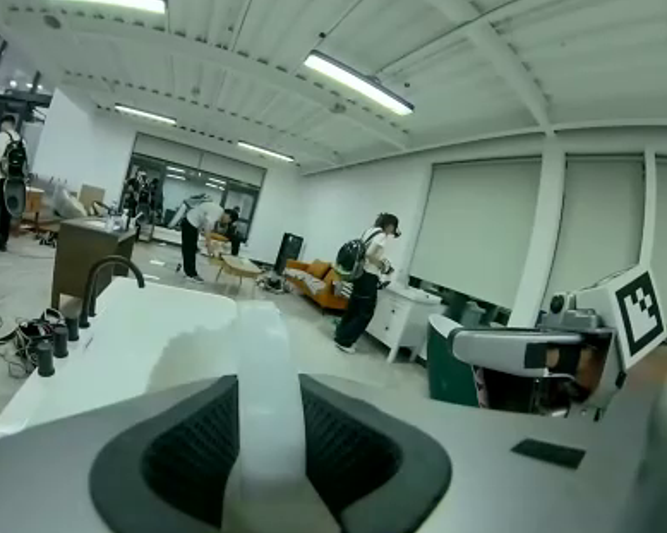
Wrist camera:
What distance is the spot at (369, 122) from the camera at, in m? 3.172
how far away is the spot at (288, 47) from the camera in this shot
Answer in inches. 80.1
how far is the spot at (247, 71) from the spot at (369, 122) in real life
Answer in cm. 166.2
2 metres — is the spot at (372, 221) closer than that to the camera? no
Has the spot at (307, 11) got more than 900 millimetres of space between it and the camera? yes
